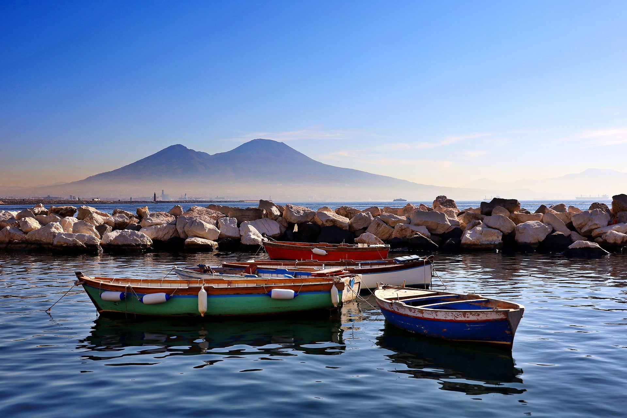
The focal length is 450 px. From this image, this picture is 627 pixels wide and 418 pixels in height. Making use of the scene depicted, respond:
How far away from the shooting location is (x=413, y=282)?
18.1 metres

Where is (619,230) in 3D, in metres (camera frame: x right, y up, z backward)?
(20.05, -1.38, -29.55)

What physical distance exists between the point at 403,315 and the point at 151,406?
248 inches

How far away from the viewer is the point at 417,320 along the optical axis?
1091 cm

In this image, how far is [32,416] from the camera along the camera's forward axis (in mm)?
6941

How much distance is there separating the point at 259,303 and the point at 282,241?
1957cm

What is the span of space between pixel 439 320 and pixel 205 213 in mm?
28677

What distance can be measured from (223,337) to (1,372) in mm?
4604

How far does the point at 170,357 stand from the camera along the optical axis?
9.76m

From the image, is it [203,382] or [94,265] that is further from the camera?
[94,265]

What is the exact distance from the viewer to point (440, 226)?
105 ft

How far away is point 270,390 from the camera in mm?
7949

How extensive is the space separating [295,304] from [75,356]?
19.1 feet

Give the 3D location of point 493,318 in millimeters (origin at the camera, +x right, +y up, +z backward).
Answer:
(3920, -2385, -9812)

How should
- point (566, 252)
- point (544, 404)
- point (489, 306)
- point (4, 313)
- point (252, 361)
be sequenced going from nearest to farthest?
point (544, 404) → point (252, 361) → point (489, 306) → point (4, 313) → point (566, 252)

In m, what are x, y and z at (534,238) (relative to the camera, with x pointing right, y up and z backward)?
(14.65, -1.96, -29.94)

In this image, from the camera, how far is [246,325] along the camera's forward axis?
12586 mm

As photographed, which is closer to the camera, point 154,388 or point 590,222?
point 154,388

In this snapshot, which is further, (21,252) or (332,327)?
(21,252)

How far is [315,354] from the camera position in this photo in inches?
398

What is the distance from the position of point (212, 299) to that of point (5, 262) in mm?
18124

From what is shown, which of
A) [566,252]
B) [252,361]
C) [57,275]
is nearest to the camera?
[252,361]

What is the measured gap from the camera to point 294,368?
9.14 meters
